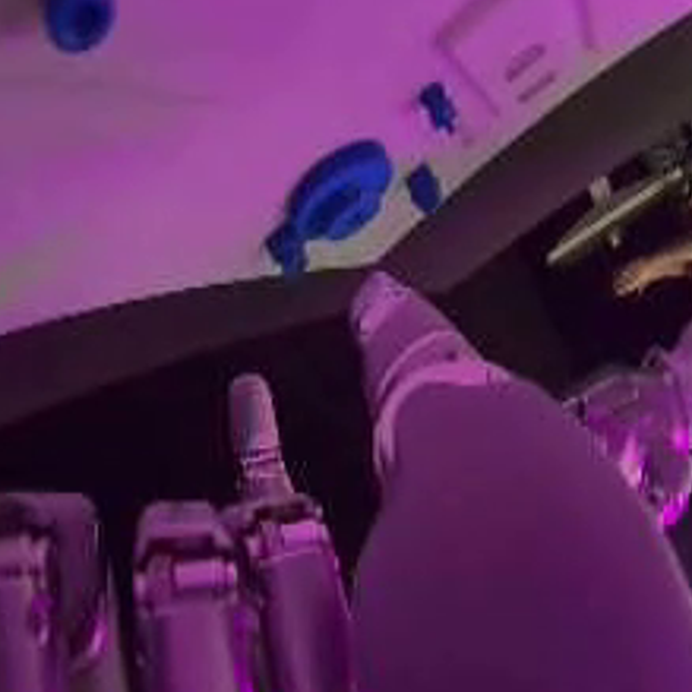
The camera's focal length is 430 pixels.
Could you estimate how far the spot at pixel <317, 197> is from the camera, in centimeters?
22cm
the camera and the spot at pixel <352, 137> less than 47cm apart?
yes
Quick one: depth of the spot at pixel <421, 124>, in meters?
0.23m
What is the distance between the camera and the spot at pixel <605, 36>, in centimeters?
21cm
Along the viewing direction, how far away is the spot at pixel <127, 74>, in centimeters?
11cm
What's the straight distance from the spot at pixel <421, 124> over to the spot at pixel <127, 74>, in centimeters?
17cm
